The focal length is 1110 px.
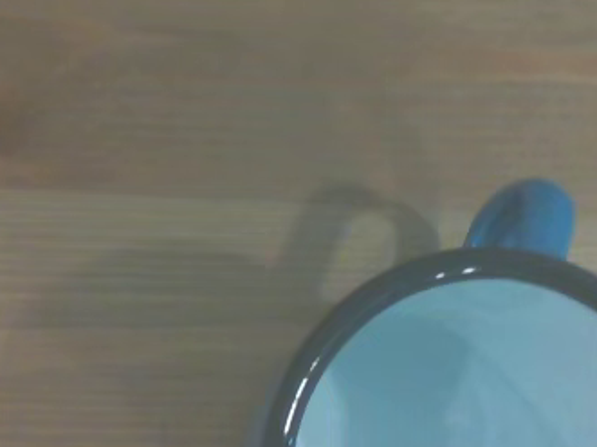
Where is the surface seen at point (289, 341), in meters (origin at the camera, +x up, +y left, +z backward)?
(-0.030, 0.002, -0.284)

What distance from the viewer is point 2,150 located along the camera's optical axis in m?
0.28

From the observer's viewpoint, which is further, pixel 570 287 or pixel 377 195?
pixel 377 195

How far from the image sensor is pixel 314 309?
28.6 centimetres

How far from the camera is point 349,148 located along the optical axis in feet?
0.96

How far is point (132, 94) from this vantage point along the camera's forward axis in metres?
0.29

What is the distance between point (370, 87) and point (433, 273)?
90 mm

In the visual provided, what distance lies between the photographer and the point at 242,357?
0.28 metres

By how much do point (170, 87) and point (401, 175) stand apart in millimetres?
65

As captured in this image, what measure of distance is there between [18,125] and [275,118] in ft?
0.22

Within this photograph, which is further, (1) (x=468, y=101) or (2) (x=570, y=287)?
(1) (x=468, y=101)

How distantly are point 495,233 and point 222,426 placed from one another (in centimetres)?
8.3

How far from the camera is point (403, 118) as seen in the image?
297 mm

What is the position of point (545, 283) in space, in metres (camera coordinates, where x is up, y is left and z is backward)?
(-0.012, -0.048, -0.221)

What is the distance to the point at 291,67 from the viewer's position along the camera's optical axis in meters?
0.29

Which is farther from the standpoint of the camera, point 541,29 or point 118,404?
point 541,29

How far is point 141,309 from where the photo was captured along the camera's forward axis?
279mm

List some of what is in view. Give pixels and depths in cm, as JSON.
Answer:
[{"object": "handle", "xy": [522, 213], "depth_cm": 25.3}]
